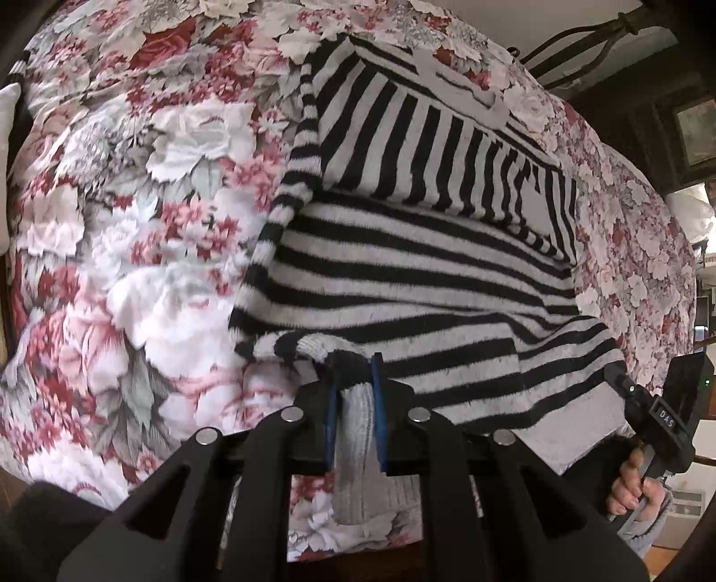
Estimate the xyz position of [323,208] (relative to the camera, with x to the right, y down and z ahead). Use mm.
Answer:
(-23, -64, 197)

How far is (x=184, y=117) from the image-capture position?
0.161m

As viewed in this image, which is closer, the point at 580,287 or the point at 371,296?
the point at 371,296

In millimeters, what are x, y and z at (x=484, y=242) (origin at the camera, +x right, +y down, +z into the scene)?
(131, -53, 253)

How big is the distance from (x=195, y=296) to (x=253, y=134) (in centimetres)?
13.6

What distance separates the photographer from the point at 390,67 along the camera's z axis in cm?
22.1

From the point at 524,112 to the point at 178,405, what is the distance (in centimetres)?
54.1

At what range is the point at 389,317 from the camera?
193 millimetres

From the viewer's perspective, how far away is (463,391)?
0.188 meters

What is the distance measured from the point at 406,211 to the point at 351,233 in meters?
0.056

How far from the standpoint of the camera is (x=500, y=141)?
278mm

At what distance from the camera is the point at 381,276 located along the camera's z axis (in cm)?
20.5

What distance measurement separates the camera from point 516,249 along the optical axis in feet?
0.884

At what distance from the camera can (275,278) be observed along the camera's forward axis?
174mm

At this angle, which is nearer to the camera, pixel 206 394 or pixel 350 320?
pixel 206 394

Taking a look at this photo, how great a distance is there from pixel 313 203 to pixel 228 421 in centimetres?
15.7

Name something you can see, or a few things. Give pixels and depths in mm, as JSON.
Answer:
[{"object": "floral bedspread", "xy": [148, 188], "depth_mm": 156}, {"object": "black-and-white striped sweater", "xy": [425, 278], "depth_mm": 218}, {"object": "grey ribbed hem", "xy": [358, 430], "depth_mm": 92}]

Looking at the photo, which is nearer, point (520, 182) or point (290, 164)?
point (290, 164)
